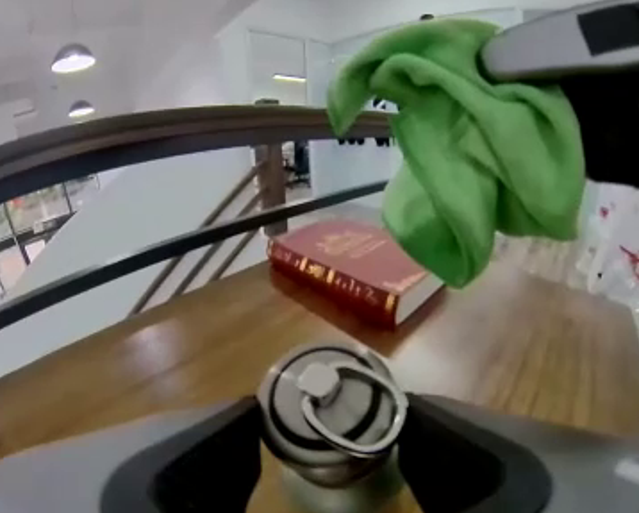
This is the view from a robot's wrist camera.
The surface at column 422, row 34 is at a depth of 10 cm.
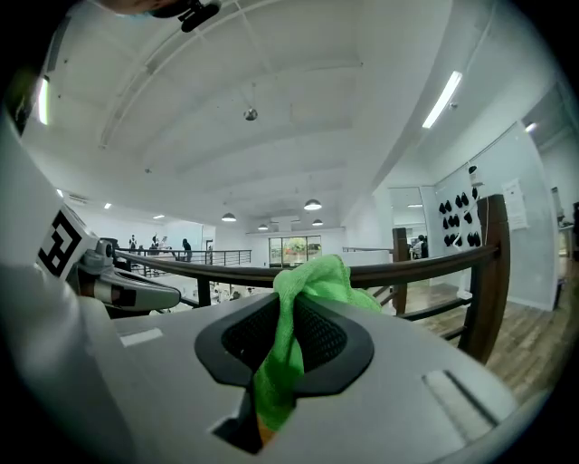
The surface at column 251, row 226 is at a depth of 665 cm.
